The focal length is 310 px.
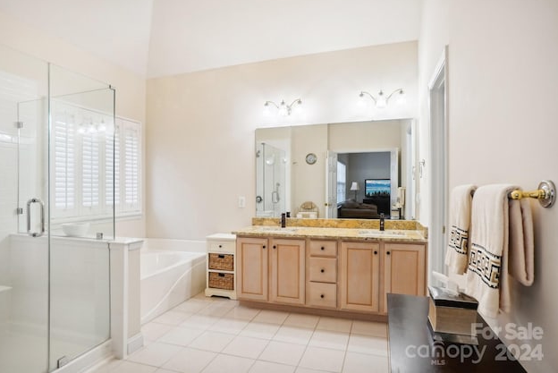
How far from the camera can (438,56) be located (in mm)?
2228

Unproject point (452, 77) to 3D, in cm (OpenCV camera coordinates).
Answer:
(106, -67, 188)

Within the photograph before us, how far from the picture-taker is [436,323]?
3.74 ft

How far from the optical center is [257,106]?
12.7 ft

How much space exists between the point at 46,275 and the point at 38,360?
0.55 metres

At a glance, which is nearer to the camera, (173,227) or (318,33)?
(318,33)

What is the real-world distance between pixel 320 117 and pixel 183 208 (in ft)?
7.13

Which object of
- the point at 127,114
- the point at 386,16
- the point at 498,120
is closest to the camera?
the point at 498,120

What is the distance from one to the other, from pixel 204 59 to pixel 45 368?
11.5 feet

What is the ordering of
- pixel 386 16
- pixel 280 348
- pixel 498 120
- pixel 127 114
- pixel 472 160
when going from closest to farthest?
pixel 498 120
pixel 472 160
pixel 280 348
pixel 386 16
pixel 127 114

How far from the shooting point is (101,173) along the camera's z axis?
8.44 ft

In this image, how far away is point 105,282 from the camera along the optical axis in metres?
2.40

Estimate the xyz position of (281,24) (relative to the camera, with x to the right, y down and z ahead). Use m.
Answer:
(0.02, -1.84, 3.47)

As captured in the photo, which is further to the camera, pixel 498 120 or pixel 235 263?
pixel 235 263

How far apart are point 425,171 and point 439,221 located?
1.59ft

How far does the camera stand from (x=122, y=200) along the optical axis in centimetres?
394

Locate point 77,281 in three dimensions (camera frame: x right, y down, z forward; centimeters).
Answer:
(-155, 73, 235)

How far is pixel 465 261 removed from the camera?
4.05 feet

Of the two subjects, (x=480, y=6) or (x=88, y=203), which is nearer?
(x=480, y=6)

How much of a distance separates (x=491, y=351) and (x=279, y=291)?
7.67 feet

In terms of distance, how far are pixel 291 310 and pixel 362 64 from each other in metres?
2.84

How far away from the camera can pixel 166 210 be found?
423 centimetres

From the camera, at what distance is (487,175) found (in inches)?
52.0
